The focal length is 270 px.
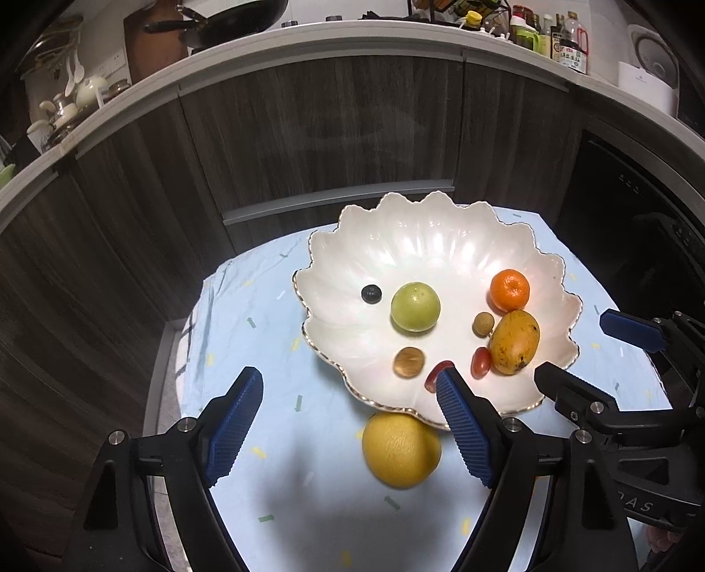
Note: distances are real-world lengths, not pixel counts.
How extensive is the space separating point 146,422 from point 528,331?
0.934 m

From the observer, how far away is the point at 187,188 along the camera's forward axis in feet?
1.653

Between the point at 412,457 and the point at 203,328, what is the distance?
0.840 ft

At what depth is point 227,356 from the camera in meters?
0.263

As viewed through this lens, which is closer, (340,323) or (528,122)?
(340,323)

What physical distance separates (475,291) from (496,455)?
0.260 metres

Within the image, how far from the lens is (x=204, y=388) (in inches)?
9.29

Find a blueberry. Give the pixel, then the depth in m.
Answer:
(371, 293), 0.288 m

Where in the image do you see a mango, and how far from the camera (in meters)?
[514, 335], 0.208 meters

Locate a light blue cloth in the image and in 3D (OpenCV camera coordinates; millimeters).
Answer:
[247,325], at (-116, 29, 290)

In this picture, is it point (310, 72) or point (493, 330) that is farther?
point (310, 72)

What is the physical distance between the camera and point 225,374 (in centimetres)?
24.8

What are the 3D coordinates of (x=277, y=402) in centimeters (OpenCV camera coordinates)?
(-6.6, 9.4, 22.9)

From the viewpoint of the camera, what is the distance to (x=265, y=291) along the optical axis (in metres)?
0.323

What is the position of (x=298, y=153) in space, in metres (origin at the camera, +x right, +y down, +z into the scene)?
(-0.109, -0.308, 0.505)

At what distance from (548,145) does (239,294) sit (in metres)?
0.834

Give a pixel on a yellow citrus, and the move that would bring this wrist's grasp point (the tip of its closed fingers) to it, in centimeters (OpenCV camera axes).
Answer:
[400,449], offset (3.3, 6.3, 2.6)

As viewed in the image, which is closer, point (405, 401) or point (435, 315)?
point (405, 401)

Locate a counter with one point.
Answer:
(353,39)

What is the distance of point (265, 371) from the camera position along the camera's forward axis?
25.1 cm

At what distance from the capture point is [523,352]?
197 millimetres

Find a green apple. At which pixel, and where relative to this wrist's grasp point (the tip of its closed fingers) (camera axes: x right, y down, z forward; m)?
[415,307], offset (0.058, -0.028, 0.108)

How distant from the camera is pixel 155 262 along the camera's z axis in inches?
24.65
